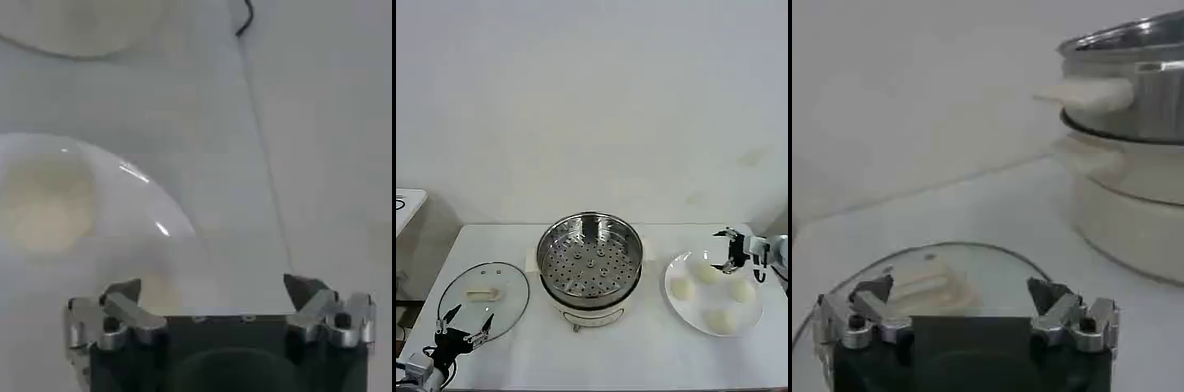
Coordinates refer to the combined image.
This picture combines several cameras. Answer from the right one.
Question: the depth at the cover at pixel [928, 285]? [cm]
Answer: It's 34.6 cm away.

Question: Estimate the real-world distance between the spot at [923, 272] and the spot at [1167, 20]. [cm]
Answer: Best guess: 42.6 cm.

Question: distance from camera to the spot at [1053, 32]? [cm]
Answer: I'd estimate 59.9 cm.

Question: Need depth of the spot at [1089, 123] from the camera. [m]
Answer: Estimated at 0.354 m.

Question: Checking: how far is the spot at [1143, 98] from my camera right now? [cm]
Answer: About 29.4 cm from the camera.

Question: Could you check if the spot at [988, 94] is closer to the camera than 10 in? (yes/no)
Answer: No.

